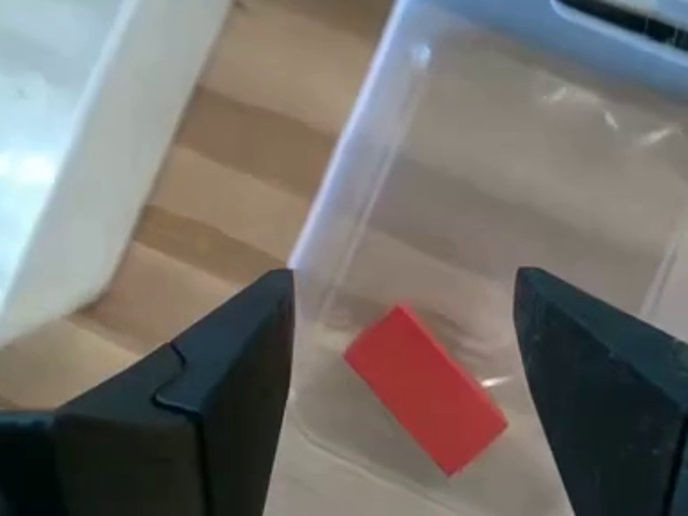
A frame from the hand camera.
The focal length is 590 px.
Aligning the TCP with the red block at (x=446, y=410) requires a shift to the right.
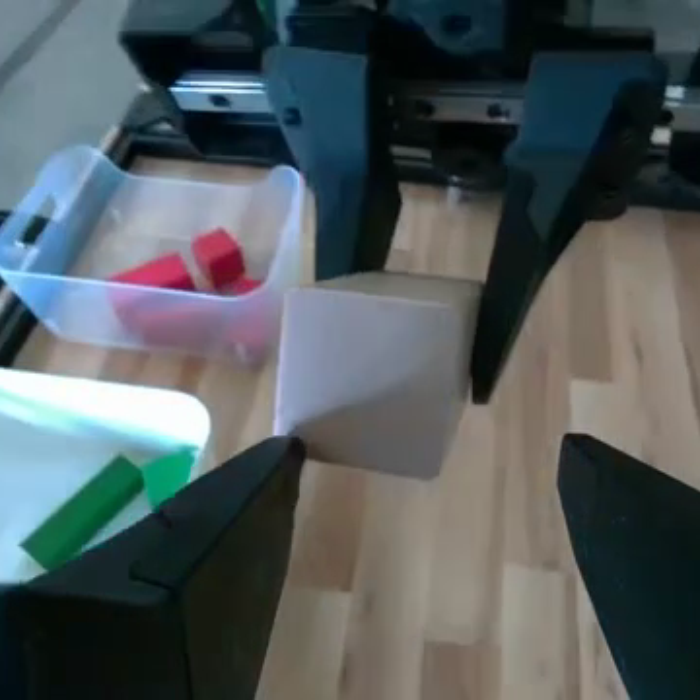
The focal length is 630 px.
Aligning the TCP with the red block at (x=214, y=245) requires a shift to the left.
